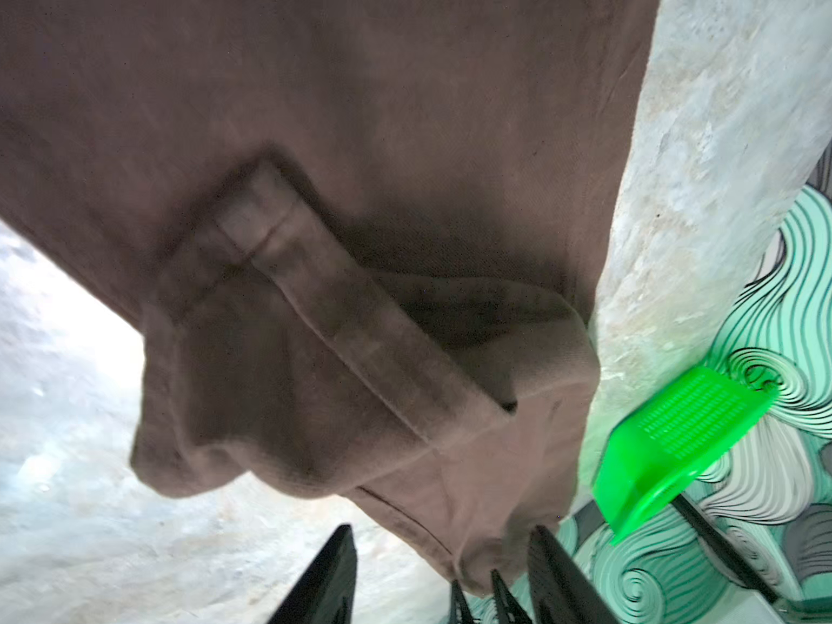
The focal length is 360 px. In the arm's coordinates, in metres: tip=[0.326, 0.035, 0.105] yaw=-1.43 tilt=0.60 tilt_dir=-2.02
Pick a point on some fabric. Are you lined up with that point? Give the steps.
Fabric: at (397, 384)
Going straight down, the gripper lands at: (368, 404)
Error right in the picture ~ 0.011 m
Error up in the picture ~ 0.004 m
Picture right, in the arm's axes = (cos(yaw), sin(yaw)) = (cos(-1.43), sin(-1.43)) = (0.140, -0.990)
Picture up, in the arm's axes = (-sin(yaw), cos(yaw)) = (0.990, 0.140)
Move = error right * picture right + error up * picture up = 0.011 * (0.140, -0.990) + 0.004 * (0.990, 0.140) = (0.005, -0.010) m
New position = tip + move = (0.326, 0.035) + (0.005, -0.010) = (0.331, 0.025) m
Length of the move = sqrt(0.005**2 + (-0.010)**2) = 0.011 m
Lined up (within 0.02 m)? 0.011 < 0.02, so yes
